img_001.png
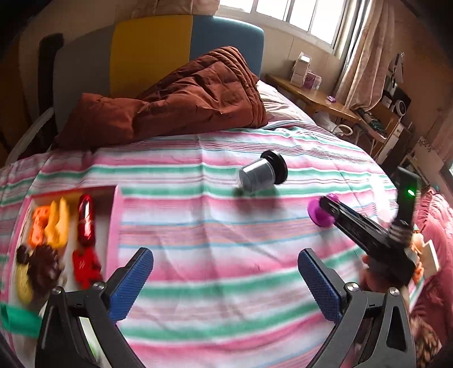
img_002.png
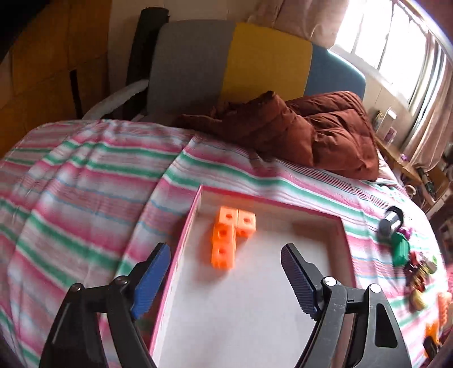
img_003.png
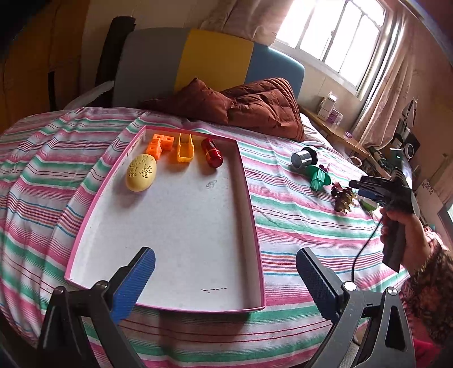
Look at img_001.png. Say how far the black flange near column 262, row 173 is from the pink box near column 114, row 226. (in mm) 203 millimeters
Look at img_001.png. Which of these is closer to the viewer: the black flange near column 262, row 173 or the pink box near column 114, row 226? the pink box
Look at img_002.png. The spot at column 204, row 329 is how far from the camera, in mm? 121 millimeters
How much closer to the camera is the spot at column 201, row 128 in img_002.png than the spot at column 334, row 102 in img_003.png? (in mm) 610 millimeters
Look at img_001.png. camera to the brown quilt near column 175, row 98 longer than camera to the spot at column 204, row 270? yes
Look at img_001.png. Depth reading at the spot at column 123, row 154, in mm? 268 millimeters
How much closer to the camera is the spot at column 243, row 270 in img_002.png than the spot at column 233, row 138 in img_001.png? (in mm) 187 millimeters
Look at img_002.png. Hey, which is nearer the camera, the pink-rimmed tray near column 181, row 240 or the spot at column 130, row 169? the pink-rimmed tray near column 181, row 240
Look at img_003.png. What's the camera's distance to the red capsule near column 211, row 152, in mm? 295 millimeters
